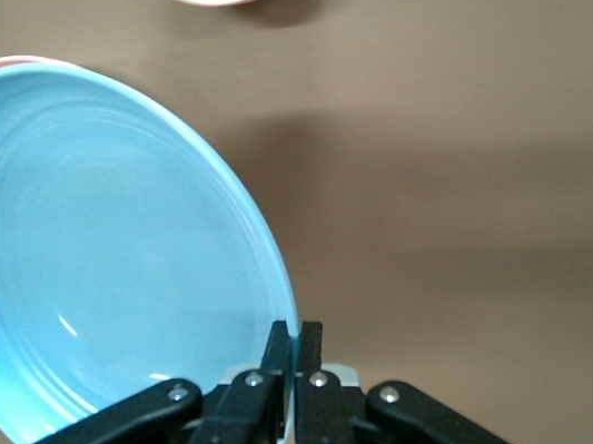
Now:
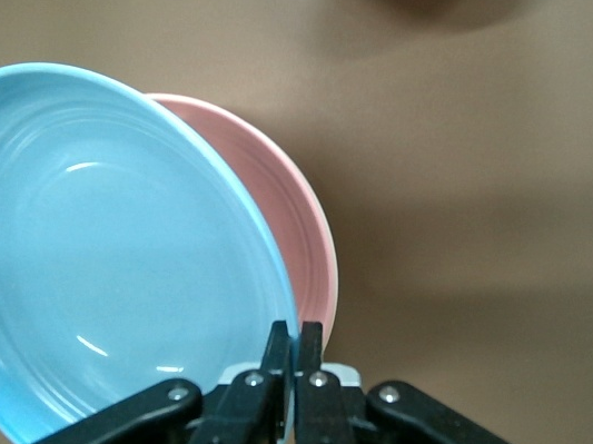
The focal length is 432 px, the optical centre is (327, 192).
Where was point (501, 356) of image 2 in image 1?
[290, 267]
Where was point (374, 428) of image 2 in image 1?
on the gripper
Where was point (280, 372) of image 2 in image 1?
on the gripper
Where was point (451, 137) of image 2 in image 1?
[263, 106]
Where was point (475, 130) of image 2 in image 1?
[280, 103]
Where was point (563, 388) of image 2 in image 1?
[329, 291]
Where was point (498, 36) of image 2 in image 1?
[300, 32]
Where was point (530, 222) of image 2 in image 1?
[314, 174]
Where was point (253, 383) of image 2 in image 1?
on the gripper
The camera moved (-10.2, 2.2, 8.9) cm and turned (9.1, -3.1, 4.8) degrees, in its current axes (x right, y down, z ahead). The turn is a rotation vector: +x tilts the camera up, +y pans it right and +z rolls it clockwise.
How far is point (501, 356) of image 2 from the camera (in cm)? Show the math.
Same point in image 1: (290, 267)
Lens distortion: small
With the camera's turn undone = (290, 267) rotated by (-9.1, 3.1, -4.8) degrees = (322, 342)
Disparity in x = 322 - 501 = -179 px
Pixels from centre = 322 - 327 = -5 px
Depth = (focal length * move right - pixels from centre * move ahead) / disparity = (432 * (-10.2) - (-5) * 8.9) / (-179) = (-4406.4 - (-44.5)) / (-179) = -4361.9 / (-179) = 24.4 cm
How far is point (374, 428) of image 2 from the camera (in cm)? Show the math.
Same point in image 1: it moves with the camera, so can't triangulate
Depth ~ 10.6 cm
